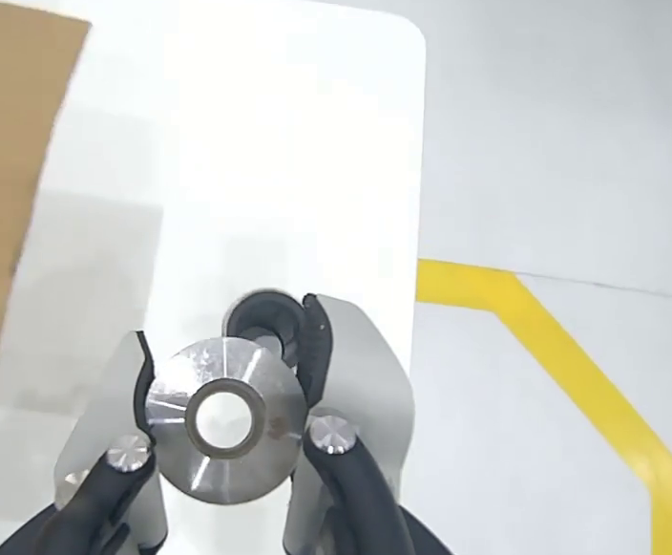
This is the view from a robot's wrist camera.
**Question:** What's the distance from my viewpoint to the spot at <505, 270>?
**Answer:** From where the picture was taken, the spot at <505, 270> is about 41.7 inches away.

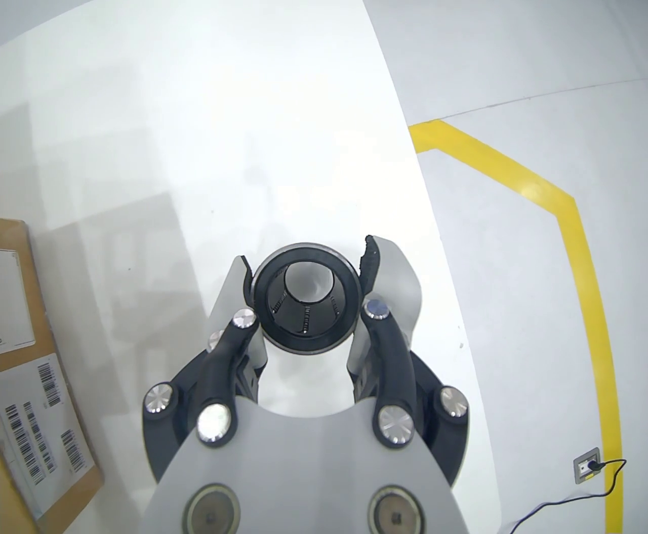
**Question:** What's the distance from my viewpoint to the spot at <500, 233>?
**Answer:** From where the picture was taken, the spot at <500, 233> is about 29.9 inches away.

